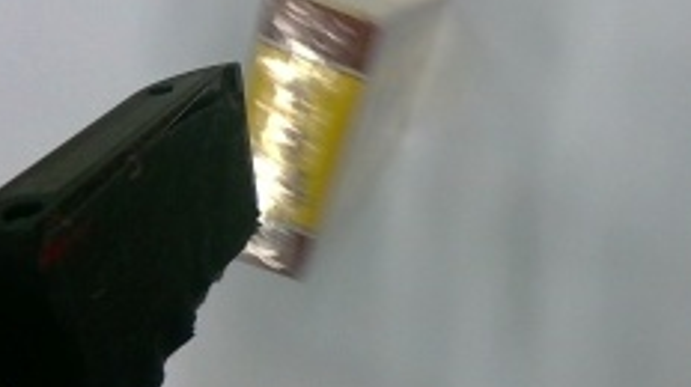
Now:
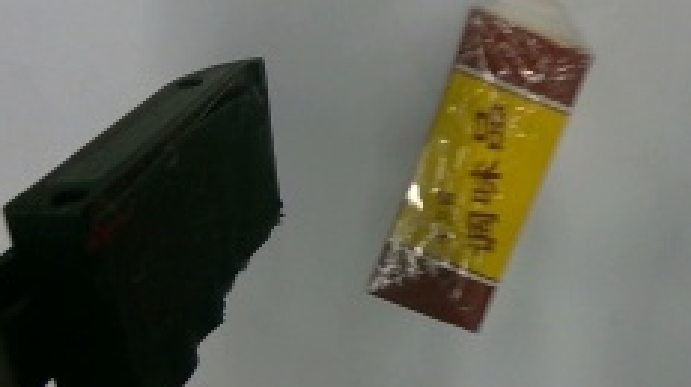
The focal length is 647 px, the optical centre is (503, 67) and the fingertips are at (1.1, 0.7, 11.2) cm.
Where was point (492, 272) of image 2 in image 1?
[307, 224]
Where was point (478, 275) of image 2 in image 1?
[297, 227]
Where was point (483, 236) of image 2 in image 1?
[300, 192]
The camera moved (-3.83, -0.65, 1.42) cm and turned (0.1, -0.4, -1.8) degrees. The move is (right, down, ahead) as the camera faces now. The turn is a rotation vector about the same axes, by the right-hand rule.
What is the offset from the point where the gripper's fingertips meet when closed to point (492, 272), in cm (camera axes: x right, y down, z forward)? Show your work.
In image 1: (307, 224)
Lens distortion: small
With the camera's turn undone = (307, 224) rotated by (-0.1, 0.4, 1.8) degrees = (307, 219)
Parallax in x = 307 - 492 = -185 px
Pixels from centre = 307 - 503 = -196 px
Depth = (focal length * move right - pixels from centre * move ahead) / parallax = (647 * (-3.83) - (-196) * 1.42) / (-185) = (-2478.01 - (-278.32)) / (-185) = -2199.69 / (-185) = 11.9 cm
Right of the camera = (x - centre x) * depth / focal length = (492 - 503) * 11.9 / 647 = -0.2 cm
Down from the camera = (y - centre y) * depth / focal length = (272 - 67) * 11.9 / 647 = 3.8 cm
Offset = (right, down, depth) - fingertips = (-0.2, 3.8, 11.9) - (1.1, 0.7, 11.2) = (-1.3, 3.1, 0.7) cm
Is that point where the fingertips would close? no
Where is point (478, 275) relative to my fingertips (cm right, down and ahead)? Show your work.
In image 1: (297, 227)
Lens distortion: small
With the camera's turn undone = (297, 227) rotated by (-0.1, 0.4, 1.8) degrees = (297, 221)
Parallax in x = 297 - 478 = -181 px
Pixels from centre = 297 - 503 = -206 px
Depth = (focal length * move right - pixels from centre * move ahead) / parallax = (647 * (-3.83) - (-206) * 1.42) / (-181) = (-2478.01 - (-292.52)) / (-181) = -2185.49 / (-181) = 12.1 cm
Right of the camera = (x - centre x) * depth / focal length = (478 - 503) * 12.1 / 647 = -0.5 cm
Down from the camera = (y - centre y) * depth / focal length = (275 - 67) * 12.1 / 647 = 3.9 cm
Offset = (right, down, depth) - fingertips = (-0.5, 3.9, 12.1) - (1.1, 0.7, 11.2) = (-1.6, 3.2, 0.9) cm
Is that point where the fingertips would close? no
